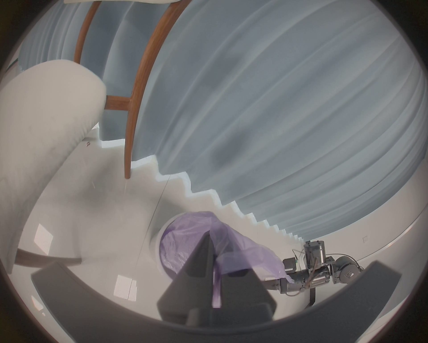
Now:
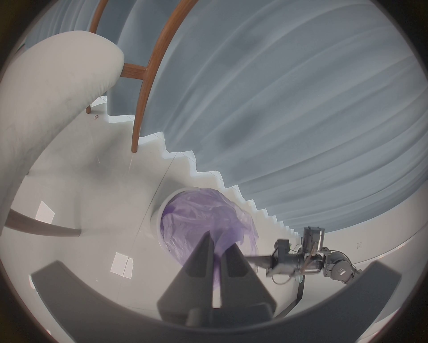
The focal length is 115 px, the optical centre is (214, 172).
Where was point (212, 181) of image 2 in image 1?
[209, 199]
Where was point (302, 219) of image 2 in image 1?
[303, 224]
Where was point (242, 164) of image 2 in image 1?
[237, 180]
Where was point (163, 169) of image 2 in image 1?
[158, 192]
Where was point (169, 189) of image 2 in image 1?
[165, 212]
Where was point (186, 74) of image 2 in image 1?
[173, 98]
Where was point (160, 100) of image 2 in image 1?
[149, 125]
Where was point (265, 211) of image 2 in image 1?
[265, 222]
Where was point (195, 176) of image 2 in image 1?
[191, 197]
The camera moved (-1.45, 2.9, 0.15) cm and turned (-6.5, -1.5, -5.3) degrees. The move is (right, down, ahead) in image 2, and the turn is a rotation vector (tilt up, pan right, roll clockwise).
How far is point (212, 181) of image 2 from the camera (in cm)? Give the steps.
Match in image 1: (209, 199)
Lens distortion: small
Without the rotation = (209, 199) rotated by (6.5, 1.5, 5.3) degrees = (210, 185)
Parallax in y = 185 - 181 = 4 px, too small to triangulate
Depth ≈ 74.7 cm
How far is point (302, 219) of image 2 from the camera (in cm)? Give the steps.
Match in image 1: (303, 224)
Lens distortion: too large to triangulate
Depth ≈ 96.9 cm
